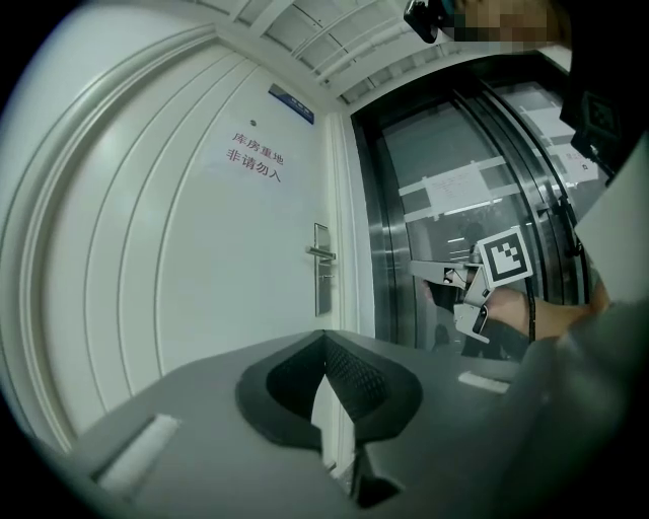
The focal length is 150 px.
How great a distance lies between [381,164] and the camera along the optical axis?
985 mm

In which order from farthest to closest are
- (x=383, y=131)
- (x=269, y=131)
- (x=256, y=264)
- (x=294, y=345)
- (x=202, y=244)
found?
1. (x=383, y=131)
2. (x=269, y=131)
3. (x=256, y=264)
4. (x=202, y=244)
5. (x=294, y=345)

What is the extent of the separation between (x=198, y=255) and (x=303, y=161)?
1.734ft

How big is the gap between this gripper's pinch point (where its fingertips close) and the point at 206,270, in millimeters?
325

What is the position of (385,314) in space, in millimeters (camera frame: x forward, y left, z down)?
(717, -300, 291)

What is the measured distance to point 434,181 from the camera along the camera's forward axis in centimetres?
74.2

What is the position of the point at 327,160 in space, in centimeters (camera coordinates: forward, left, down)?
(70.6, -0.4, -49.5)

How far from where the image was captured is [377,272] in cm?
78.5

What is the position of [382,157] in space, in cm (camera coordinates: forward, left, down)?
(98.6, -42.1, -74.5)

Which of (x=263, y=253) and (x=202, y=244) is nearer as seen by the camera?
(x=202, y=244)

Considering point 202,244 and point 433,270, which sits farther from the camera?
point 202,244

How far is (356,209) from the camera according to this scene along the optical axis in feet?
2.529

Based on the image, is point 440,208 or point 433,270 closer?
point 433,270

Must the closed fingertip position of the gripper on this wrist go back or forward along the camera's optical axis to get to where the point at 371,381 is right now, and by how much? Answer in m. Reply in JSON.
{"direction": "back", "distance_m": 0.049}

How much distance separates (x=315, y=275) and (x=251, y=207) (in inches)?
11.72

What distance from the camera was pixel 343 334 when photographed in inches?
3.88

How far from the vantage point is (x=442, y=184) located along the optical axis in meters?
0.710

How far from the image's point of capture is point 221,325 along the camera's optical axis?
28.7 centimetres

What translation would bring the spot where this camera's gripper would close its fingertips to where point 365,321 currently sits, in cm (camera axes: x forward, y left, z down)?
(55.7, -17.4, 24.7)

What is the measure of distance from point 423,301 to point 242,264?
844 millimetres

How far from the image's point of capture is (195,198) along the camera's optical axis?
27.9 cm

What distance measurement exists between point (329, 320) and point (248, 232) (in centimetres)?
40.2

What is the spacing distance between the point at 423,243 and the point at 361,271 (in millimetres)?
401

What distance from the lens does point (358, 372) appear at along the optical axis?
0.070 m

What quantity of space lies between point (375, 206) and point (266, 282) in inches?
29.19

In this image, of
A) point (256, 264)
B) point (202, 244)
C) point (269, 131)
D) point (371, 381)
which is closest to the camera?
point (371, 381)

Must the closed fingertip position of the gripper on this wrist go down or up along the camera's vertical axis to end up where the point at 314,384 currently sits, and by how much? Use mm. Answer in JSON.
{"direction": "down", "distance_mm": 36}
